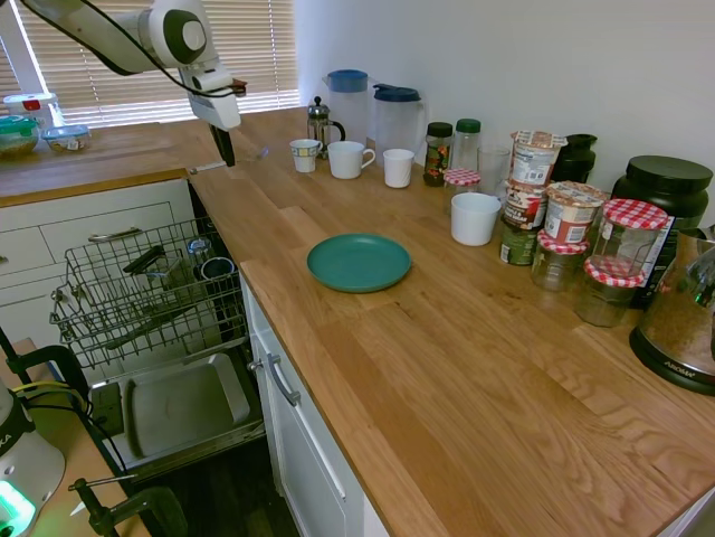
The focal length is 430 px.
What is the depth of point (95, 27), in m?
0.71
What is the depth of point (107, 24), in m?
0.74
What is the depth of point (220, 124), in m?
0.86
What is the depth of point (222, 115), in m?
0.85
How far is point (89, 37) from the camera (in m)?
0.71
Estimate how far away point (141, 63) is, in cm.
76.4
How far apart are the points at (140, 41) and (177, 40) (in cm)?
6.1
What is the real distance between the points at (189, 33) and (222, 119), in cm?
15.4
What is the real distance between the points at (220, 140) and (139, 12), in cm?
27.1
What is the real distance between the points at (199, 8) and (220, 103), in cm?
17.3
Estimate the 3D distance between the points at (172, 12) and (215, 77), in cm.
12.4
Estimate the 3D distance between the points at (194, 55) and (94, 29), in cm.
15.6
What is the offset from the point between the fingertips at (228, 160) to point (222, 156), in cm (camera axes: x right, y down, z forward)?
-0.7, -0.5, -2.0
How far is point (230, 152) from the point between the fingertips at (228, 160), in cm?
2.5
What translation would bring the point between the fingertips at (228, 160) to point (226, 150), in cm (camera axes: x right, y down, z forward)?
0.3, -1.5, -2.8
